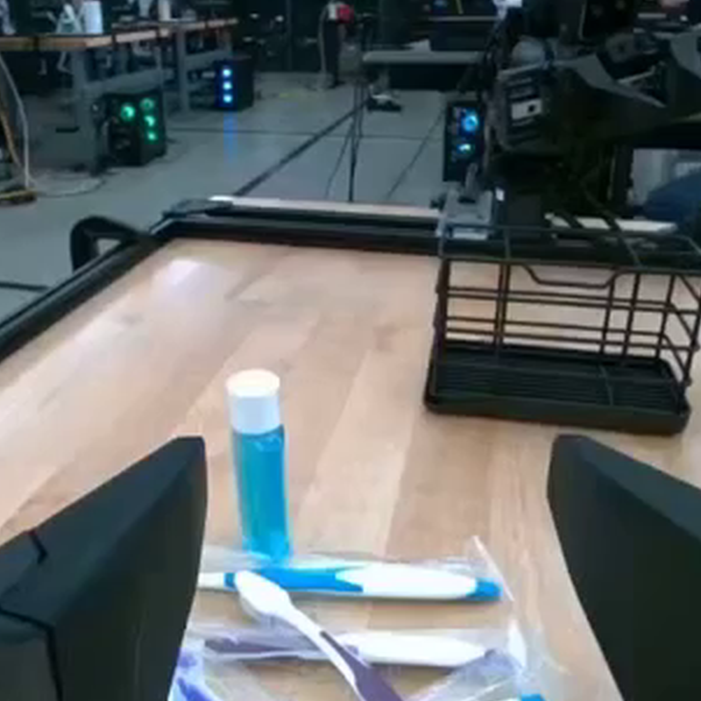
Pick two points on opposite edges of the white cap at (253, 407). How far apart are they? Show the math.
Real size ≈ 2.7 cm
Endpoints: (251, 370), (255, 433)
Size in pixels = √((255 - 251)² + (433 - 370)²) = 63 px
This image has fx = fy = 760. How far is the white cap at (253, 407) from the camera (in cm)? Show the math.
Depth = focal length · real size / size in pixels = 760 · 2.7 / 63 = 32.6 cm
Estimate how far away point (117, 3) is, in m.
5.267
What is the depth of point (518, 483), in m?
0.404
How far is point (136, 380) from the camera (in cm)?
51.6
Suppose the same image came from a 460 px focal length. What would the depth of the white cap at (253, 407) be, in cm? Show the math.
Depth = focal length · real size / size in pixels = 460 · 2.7 / 63 = 19.7 cm
